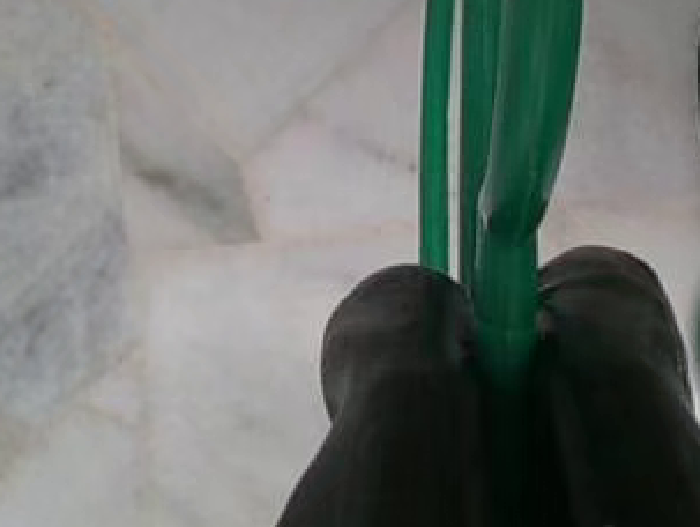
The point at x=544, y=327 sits 8.0 cm from the camera.
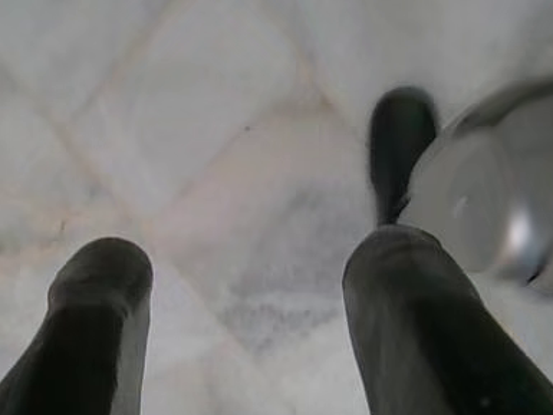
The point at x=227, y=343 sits 63.4 cm from the camera.
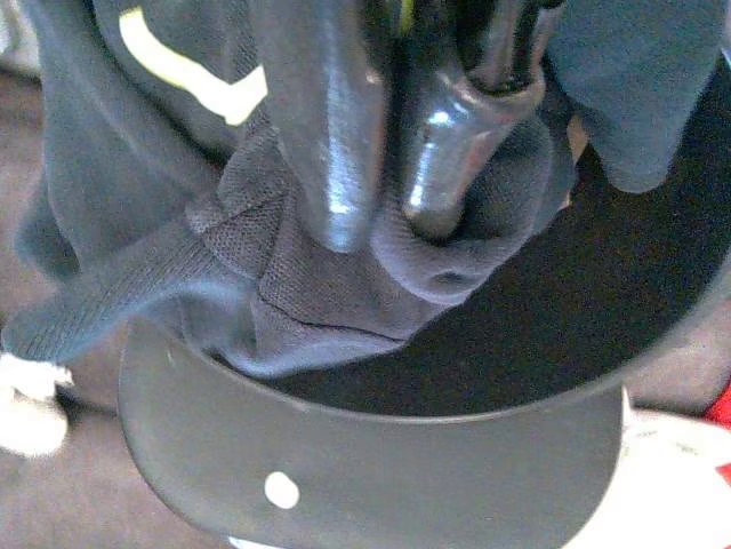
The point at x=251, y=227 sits 9.5 cm from the camera.
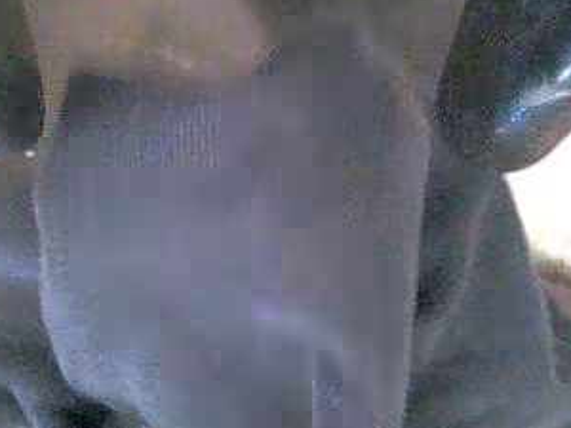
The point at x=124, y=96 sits 10.1 cm from the camera.
